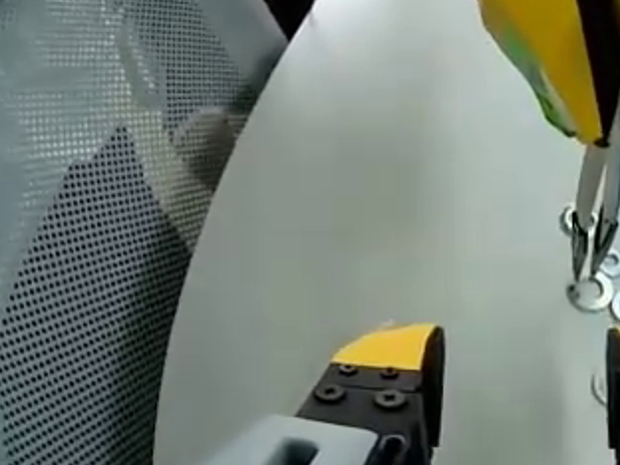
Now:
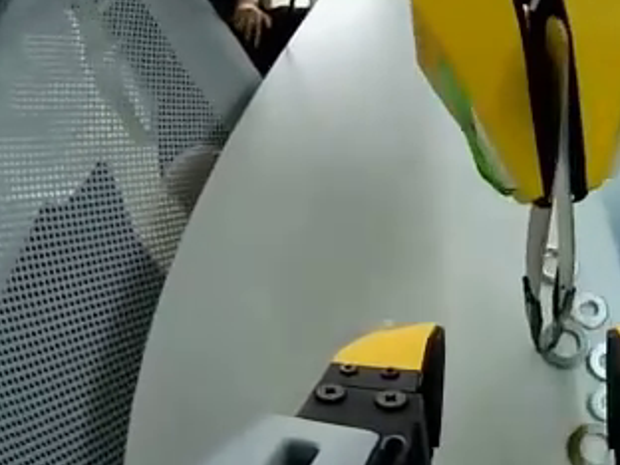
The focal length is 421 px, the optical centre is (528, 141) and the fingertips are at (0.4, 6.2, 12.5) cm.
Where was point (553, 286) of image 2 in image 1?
[596, 224]
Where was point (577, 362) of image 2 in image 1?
[601, 307]
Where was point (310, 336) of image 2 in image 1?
[335, 311]
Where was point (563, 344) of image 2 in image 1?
[588, 292]
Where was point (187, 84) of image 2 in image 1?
[213, 47]
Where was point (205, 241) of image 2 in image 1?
[232, 216]
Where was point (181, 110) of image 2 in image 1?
[207, 73]
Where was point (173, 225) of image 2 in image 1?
[193, 193]
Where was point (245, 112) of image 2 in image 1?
[271, 76]
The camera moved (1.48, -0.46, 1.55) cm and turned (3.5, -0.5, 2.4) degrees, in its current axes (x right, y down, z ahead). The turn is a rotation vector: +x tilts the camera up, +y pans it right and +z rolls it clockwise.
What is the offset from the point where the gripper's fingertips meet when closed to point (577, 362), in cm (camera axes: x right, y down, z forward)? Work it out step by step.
Match in image 1: (601, 307)
Lens distortion: significant, but it mostly cancels in the depth
With the camera's turn undone = (601, 307) rotated by (-3.5, 0.5, -2.4) degrees = (614, 334)
Parallax in x = 614 - 577 = 37 px
Pixels from centre = 614 - 528 = 86 px
Depth = (focal length * move right - pixels from centre * move ahead) / parallax = (421 * 1.48 - 86 * 1.55) / 37 = (623.08 - 133.3) / 37 = 489.78 / 37 = 13.2 cm
Right of the camera: about 1.7 cm
Down from the camera: about 7.7 cm
From the fingertips = (right, down, depth) - fingertips = (1.7, 7.7, 13.2) - (0.4, 6.2, 12.5) = (1.3, 1.5, 0.7) cm
Would closing now pinch that exact spot? maybe
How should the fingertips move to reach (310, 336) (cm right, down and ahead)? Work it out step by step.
Match in image 1: (335, 311)
Lens distortion: too large to triangulate
Estimated depth: about 13.3 cm
Right of the camera: about -8.3 cm
Down from the camera: about 7.5 cm
From the fingertips = (right, down, depth) - fingertips = (-8.3, 7.5, 13.3) - (0.4, 6.2, 12.5) = (-8.7, 1.3, 0.8) cm
Would closing now pinch that exact spot? no
